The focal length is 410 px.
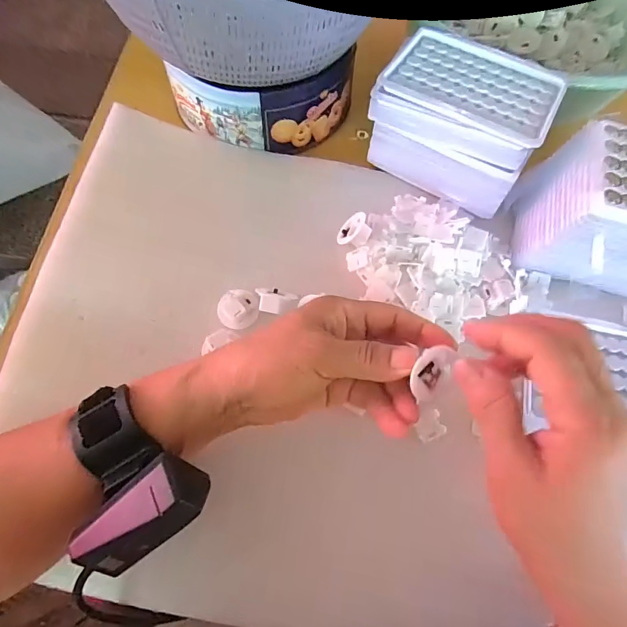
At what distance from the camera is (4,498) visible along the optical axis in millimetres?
219

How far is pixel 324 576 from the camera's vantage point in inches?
11.30

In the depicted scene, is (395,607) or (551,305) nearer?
(395,607)

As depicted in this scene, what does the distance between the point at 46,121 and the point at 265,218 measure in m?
1.212

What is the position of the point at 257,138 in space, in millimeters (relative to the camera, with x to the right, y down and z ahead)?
(-53, -165, 385)

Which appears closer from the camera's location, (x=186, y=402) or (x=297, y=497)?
(x=186, y=402)

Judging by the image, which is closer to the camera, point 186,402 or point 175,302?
point 186,402

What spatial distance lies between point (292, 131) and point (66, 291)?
0.241 m

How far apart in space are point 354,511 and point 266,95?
342 millimetres

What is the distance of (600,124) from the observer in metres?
0.295

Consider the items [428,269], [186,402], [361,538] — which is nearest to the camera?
[186,402]

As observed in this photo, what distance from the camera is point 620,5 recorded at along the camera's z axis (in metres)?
0.452

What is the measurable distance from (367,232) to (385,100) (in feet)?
0.340

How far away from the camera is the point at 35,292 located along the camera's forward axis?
0.990ft

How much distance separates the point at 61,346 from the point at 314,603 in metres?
0.256

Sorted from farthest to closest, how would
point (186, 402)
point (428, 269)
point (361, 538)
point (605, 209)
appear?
point (428, 269) > point (361, 538) > point (605, 209) > point (186, 402)

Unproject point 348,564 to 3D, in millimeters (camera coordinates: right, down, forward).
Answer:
(25, 180, 291)

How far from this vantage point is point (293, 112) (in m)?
0.370

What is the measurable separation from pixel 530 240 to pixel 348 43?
222mm

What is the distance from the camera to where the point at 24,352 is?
0.291 meters

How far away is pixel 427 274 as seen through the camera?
1.122 feet

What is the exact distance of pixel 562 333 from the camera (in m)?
0.189

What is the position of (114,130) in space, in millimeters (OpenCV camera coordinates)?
(-173, -159, 354)
